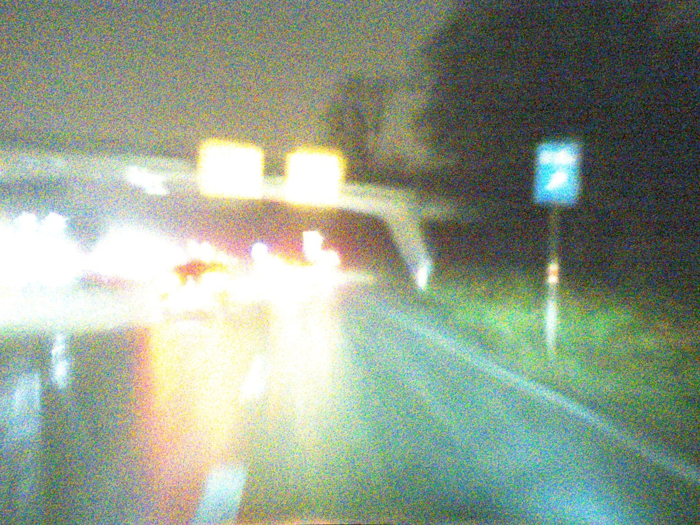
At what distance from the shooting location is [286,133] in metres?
45.6

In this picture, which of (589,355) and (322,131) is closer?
(589,355)

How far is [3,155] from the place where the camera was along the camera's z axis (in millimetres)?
38882

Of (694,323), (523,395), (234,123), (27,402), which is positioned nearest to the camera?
(27,402)

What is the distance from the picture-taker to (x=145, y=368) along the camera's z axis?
31.8ft

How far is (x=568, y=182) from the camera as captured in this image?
11365mm

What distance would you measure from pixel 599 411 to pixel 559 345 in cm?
540

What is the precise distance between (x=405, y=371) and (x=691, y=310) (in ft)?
19.8

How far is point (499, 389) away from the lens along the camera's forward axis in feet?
27.6

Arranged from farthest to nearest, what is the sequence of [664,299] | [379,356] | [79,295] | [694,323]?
[79,295], [664,299], [694,323], [379,356]

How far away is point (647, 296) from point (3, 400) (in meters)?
12.3

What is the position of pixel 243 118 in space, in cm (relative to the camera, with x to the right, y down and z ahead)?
(-665, -849, 4374)

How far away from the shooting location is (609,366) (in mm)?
10034

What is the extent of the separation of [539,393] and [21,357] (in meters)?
7.60

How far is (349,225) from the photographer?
154ft

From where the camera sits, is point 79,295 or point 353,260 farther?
point 353,260

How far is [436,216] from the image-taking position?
174 ft

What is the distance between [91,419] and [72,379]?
2.07 m

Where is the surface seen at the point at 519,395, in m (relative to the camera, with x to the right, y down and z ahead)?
(1.93, 1.45, 8.10)

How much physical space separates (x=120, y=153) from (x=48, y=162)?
400 cm

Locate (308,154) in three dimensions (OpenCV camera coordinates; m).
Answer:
(-2.70, -6.71, 46.03)

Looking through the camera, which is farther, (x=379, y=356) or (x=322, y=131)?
(x=322, y=131)

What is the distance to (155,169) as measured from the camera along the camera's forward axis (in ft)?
139
